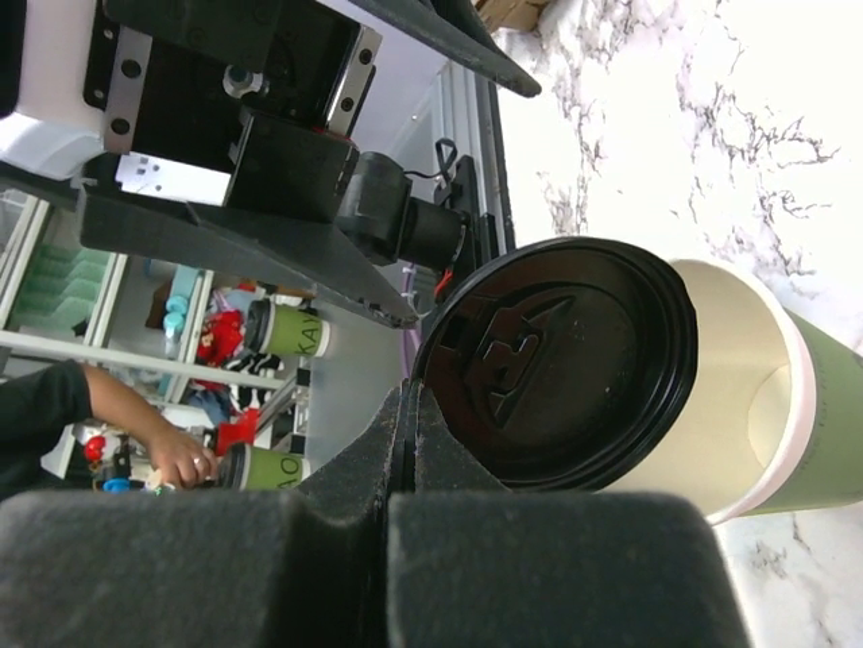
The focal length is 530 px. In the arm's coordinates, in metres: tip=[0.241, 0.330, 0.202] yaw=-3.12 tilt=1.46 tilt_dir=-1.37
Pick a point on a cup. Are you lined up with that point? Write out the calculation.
Cup: pixel (765, 439)
Where the gripper would land if lowered vertically: (525, 420)
Gap right in the picture ≈ 0.005 m
Gap up in the picture ≈ 0.012 m, after correcting for the viewing angle (in raw pixels, the point is below the landing spot)
Picture right, in the arm's axes = (cos(yaw), sin(yaw)) = (cos(-3.12), sin(-3.12)) = (-1.000, -0.022)
Picture up, in the arm's axes = (-sin(yaw), cos(yaw)) = (0.022, -1.000)
Move = gap right · picture right + gap up · picture up = 0.005 · (-1.000, -0.022) + 0.012 · (0.022, -1.000) = (-0.005, -0.012) m
Goal = tip + move = (0.241, 0.330) + (-0.005, -0.012) = (0.236, 0.318) m
Distance to move = √((-0.005)² + (-0.012)²) = 0.013 m
Lined up (within 0.02 m)? 0.013 < 0.02, so yes
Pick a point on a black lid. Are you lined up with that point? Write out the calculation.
Black lid: pixel (558, 361)
Where the gripper would land if lowered vertically: (525, 420)
Gap right in the picture ≈ 0.013 m
Gap up in the picture ≈ 0.016 m
Picture right, in the arm's axes = (cos(yaw), sin(yaw)) = (cos(-3.12), sin(-3.12)) = (-1.000, -0.022)
Picture up, in the arm's axes = (-sin(yaw), cos(yaw)) = (0.022, -1.000)
Move = gap right · picture right + gap up · picture up = 0.013 · (-1.000, -0.022) + 0.016 · (0.022, -1.000) = (-0.013, -0.016) m
Goal = tip + move = (0.241, 0.330) + (-0.013, -0.016) = (0.228, 0.314) m
Distance to move = √((-0.013)² + (-0.016)²) = 0.021 m
Lined up (within 0.02 m)? 0.021 ≥ 0.02, so no
